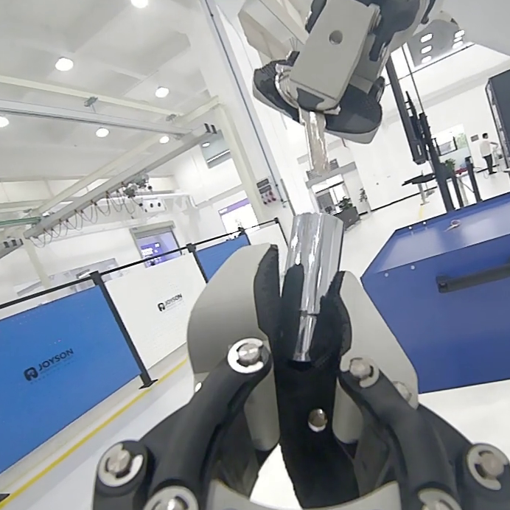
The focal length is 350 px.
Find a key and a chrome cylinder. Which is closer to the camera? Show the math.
Key: pixel (318, 144), depth ≈ 14.5 cm
Chrome cylinder: pixel (310, 284), depth ≈ 11.9 cm
Compare the depths: 11.9 < 14.5
Closer: chrome cylinder
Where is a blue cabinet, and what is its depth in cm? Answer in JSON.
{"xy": [505, 300], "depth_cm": 58.0}
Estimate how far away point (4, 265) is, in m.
5.618
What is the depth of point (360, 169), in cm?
746.1
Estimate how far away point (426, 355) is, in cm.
65.1
